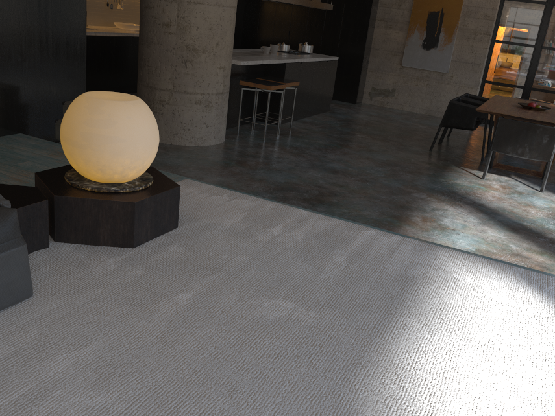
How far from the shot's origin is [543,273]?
304 cm

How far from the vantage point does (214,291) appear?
2399 mm

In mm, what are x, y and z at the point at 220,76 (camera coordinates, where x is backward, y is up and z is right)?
(-6612, 1505, -650)

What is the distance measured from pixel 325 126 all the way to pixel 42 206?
6.72m

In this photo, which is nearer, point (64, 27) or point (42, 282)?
point (42, 282)

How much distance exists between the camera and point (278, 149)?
23.1 ft

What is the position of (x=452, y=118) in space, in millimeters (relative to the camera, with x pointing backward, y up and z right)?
(-7872, 1232, 2395)

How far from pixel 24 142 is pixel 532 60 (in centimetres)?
944

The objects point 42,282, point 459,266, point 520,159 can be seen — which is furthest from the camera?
point 520,159

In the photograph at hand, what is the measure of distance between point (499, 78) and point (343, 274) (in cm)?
959

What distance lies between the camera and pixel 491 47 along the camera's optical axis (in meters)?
10.9

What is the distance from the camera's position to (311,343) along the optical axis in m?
2.11

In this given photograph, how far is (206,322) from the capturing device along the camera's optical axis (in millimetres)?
2152

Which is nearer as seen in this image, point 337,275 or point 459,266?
point 337,275

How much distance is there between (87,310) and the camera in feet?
7.04

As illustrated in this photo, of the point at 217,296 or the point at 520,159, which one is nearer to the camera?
the point at 217,296

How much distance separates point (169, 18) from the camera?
20.3 feet

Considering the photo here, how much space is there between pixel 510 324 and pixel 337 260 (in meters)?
0.86

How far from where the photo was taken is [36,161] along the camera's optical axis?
386 centimetres

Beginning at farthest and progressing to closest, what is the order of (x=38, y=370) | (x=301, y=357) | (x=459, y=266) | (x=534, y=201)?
(x=534, y=201) > (x=459, y=266) > (x=301, y=357) > (x=38, y=370)

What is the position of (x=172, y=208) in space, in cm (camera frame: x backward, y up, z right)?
(-293, -1, -53)

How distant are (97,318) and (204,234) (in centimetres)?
95

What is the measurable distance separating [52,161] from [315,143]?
4.26 metres
